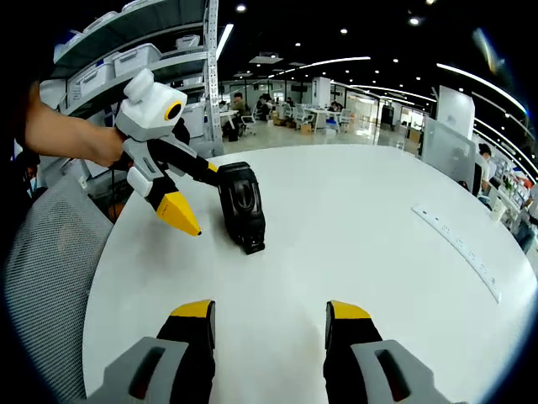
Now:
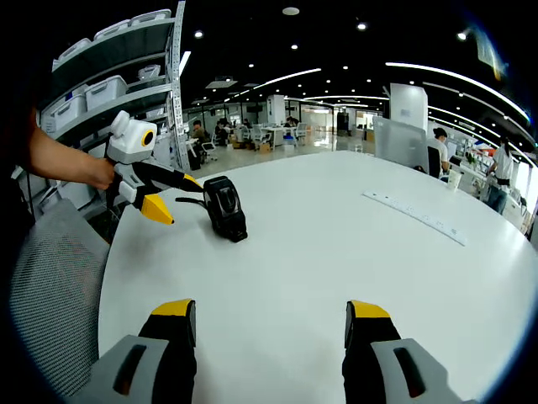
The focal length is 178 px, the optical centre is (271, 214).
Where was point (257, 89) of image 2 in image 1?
[303, 69]
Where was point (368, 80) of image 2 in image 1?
[417, 78]
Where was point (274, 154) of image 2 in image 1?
[315, 136]
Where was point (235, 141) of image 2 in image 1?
[276, 118]
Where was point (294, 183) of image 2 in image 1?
[333, 178]
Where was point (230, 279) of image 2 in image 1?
[228, 307]
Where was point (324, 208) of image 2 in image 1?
[365, 222]
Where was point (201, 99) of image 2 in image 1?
[244, 73]
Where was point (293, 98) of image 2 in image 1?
[340, 83]
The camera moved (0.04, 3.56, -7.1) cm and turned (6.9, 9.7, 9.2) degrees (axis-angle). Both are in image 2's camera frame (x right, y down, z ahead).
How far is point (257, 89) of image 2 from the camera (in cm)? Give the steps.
Match in image 1: (303, 69)
Lens distortion: too large to triangulate
Estimated depth ≈ 489.8 cm
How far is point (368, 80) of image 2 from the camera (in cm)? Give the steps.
Match in image 1: (417, 78)
Lens distortion: too large to triangulate
Estimated depth ≈ 337.3 cm
